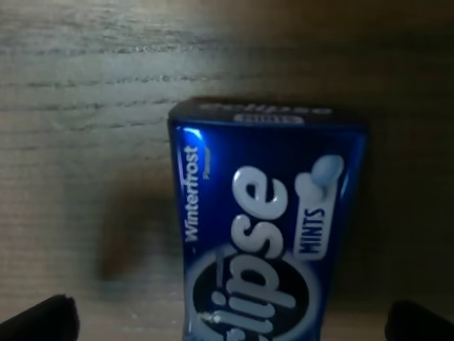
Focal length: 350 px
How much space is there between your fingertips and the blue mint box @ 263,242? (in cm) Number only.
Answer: 3.5
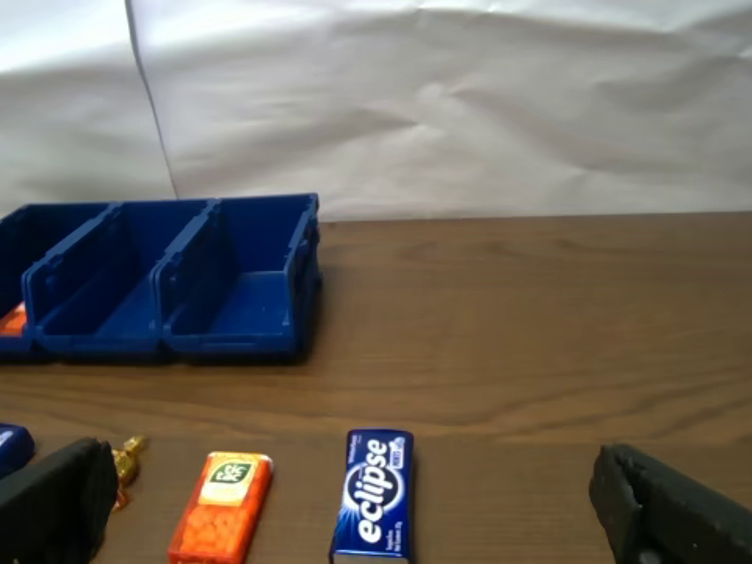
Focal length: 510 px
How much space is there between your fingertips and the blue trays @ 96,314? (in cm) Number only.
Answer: 40.8
